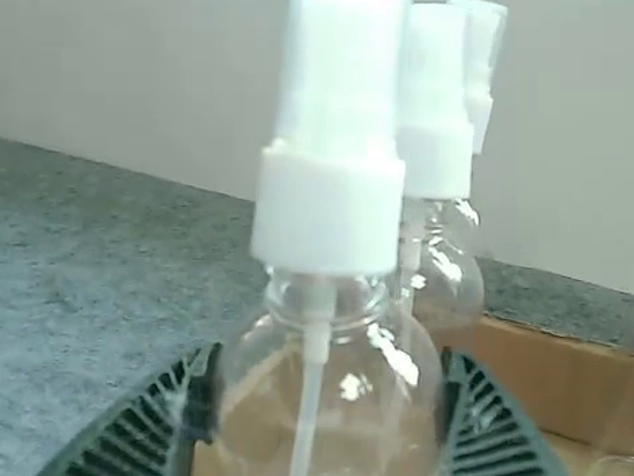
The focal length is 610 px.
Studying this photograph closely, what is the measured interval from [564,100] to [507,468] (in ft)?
1.00

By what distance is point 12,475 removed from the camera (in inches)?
7.49

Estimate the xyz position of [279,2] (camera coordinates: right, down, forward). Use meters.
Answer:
(-0.025, -0.156, 0.406)

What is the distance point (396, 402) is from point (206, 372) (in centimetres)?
3.4

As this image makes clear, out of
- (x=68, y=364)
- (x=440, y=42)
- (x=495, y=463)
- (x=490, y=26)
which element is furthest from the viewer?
(x=68, y=364)

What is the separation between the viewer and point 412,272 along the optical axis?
0.15 meters

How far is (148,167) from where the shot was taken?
0.50 meters

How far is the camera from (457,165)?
0.454 ft

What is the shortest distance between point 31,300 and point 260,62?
8.89 inches

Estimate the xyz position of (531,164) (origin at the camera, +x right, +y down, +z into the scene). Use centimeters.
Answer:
(12.7, -4.4, 36.7)

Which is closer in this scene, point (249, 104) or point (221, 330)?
point (221, 330)

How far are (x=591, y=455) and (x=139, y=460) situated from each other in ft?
0.62

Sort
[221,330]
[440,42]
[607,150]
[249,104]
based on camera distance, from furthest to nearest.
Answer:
[249,104]
[607,150]
[221,330]
[440,42]

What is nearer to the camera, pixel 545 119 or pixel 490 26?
pixel 490 26

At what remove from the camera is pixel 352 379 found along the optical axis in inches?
3.93

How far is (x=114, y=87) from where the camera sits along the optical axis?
1.597 feet

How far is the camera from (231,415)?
0.10 metres

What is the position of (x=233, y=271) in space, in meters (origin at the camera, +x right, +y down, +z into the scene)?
(-0.047, 0.019, 0.342)

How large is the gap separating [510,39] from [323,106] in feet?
0.99

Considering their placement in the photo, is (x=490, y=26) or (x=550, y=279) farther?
(x=550, y=279)

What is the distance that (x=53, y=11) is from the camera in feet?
1.61

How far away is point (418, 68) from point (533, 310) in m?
0.23

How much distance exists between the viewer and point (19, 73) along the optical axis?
528mm
